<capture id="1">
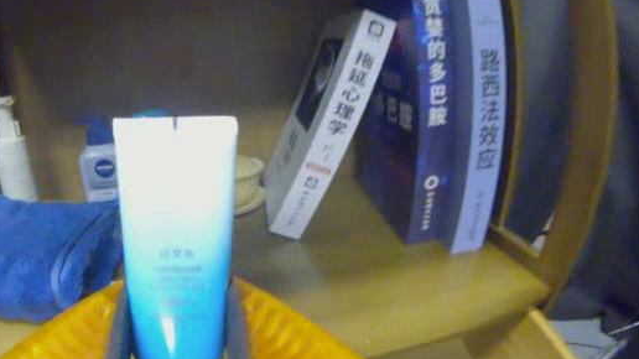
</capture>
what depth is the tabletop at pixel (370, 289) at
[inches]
12.6
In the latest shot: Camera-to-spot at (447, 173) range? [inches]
13.8
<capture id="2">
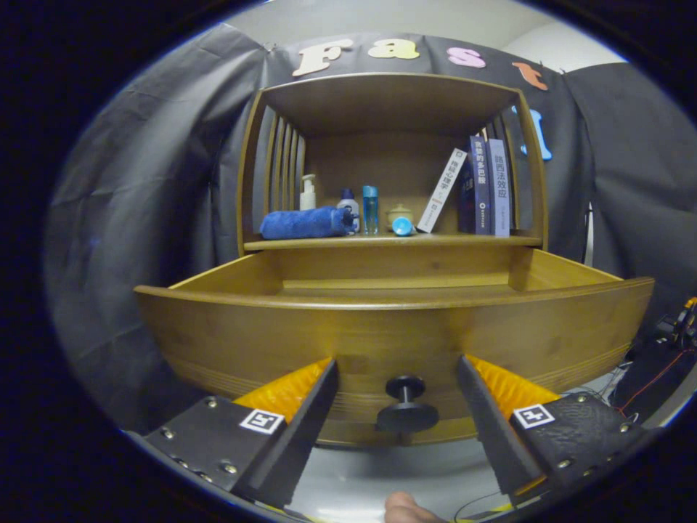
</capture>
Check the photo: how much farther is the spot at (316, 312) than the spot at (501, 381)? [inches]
1.8
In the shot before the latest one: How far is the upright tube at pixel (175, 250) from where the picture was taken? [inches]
4.4
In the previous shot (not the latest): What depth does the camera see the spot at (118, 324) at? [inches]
4.0
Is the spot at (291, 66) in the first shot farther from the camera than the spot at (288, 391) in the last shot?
Yes.
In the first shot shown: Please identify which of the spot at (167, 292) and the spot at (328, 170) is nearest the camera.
spot at (167, 292)
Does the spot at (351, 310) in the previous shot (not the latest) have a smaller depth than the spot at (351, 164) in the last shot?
Yes.
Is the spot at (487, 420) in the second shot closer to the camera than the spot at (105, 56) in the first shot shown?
Yes.
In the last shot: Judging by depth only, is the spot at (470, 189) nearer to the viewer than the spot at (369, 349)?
No.
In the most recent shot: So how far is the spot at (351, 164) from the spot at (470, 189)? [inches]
14.7
